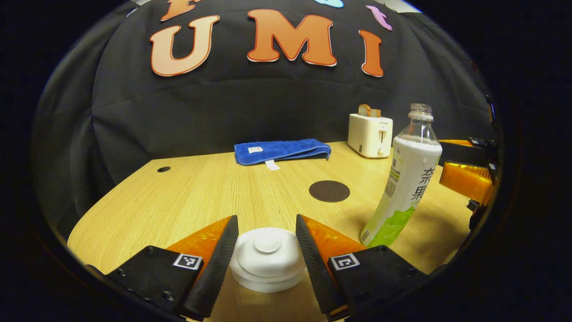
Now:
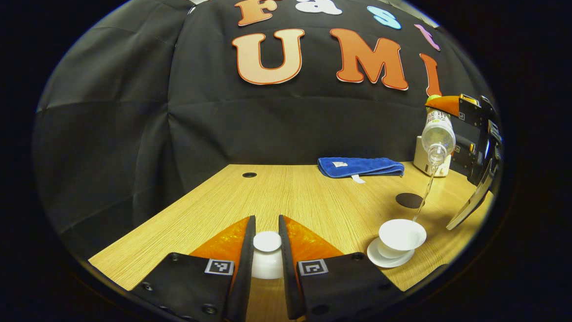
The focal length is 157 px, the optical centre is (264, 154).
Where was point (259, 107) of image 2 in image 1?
[169, 99]
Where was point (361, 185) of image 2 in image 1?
[272, 172]
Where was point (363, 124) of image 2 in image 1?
[280, 106]
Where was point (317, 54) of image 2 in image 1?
[230, 38]
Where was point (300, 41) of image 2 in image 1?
[212, 26]
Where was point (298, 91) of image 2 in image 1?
[207, 77]
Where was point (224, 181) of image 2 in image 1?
[139, 178]
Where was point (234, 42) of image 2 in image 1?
[152, 37]
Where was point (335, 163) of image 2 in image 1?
[249, 149]
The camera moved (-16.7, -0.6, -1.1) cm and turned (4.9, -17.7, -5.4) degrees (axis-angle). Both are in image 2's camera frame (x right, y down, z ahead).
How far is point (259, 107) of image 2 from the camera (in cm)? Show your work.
In image 1: (169, 99)
Lens distortion: too large to triangulate
Depth ≈ 64.7 cm
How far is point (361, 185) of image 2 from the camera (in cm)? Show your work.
In image 1: (272, 172)
Lens distortion: too large to triangulate
Depth ≈ 45.0 cm
